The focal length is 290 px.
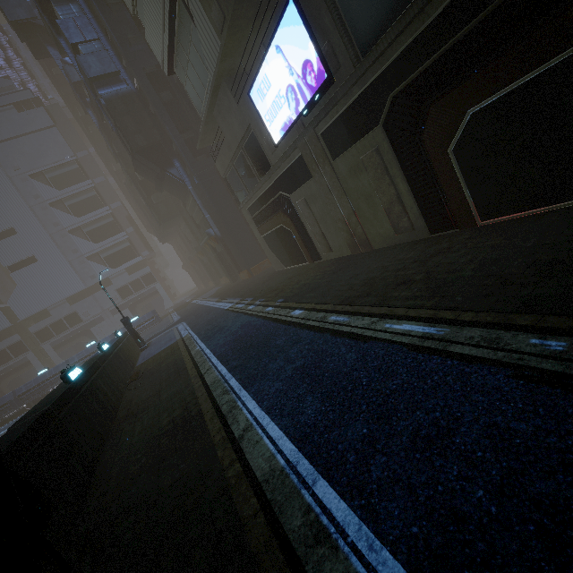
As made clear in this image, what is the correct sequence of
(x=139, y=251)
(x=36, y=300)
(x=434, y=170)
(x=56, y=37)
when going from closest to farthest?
1. (x=434, y=170)
2. (x=56, y=37)
3. (x=36, y=300)
4. (x=139, y=251)

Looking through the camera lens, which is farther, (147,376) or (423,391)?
(147,376)

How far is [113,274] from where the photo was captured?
196 ft

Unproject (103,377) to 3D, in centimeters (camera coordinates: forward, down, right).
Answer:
(1188, 377, -759)

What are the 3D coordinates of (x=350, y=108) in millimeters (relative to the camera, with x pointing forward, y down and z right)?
(10695, -6634, 2390)

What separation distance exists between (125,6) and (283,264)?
29.4 m

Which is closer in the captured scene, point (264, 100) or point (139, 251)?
point (264, 100)

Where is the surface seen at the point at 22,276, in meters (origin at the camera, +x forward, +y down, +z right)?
(54.16, -1.95, -49.84)

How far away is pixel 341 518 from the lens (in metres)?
3.12

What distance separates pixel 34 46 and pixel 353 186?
54531 mm

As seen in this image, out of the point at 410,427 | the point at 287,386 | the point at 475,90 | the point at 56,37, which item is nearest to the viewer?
the point at 410,427

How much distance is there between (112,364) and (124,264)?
2136 inches

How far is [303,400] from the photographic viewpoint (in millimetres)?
5496

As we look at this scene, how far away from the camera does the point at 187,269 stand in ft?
222

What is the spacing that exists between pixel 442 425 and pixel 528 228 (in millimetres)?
6291

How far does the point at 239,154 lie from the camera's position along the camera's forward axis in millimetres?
19750

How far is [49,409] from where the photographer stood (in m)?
7.40

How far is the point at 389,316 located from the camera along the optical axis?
6.86 meters

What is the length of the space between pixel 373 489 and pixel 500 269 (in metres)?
5.21

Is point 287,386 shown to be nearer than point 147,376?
Yes

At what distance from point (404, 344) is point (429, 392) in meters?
1.46

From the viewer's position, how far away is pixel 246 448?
5090 mm

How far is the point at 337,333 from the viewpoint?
7426 mm
